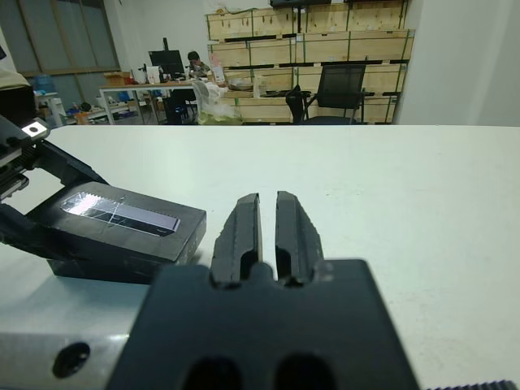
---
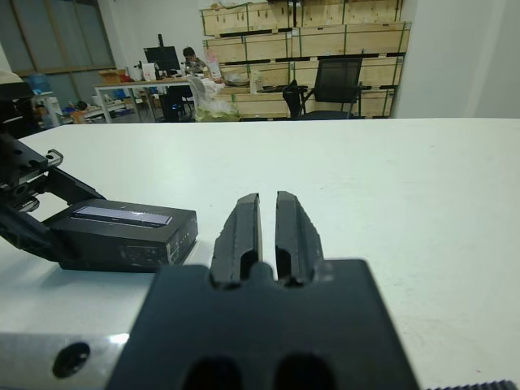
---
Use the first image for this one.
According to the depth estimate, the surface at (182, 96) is 332 cm from the camera.
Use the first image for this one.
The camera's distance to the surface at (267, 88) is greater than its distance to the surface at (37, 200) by 223 cm.
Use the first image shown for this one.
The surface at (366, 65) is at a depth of 222 cm.
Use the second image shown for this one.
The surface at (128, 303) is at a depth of 17 cm.
